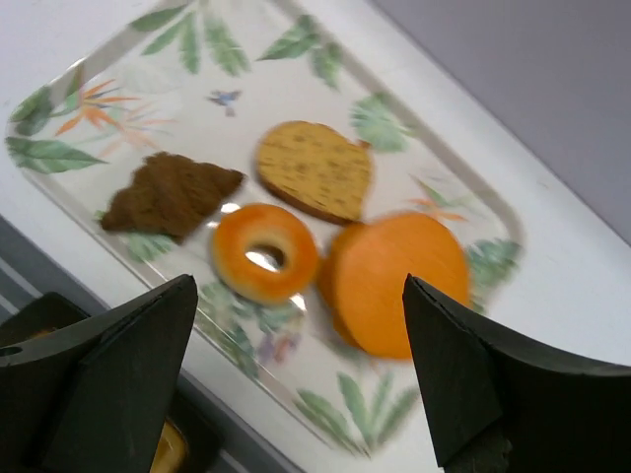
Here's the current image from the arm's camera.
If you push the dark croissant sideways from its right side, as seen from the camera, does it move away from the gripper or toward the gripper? away from the gripper
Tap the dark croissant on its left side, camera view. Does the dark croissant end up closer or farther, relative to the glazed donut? closer
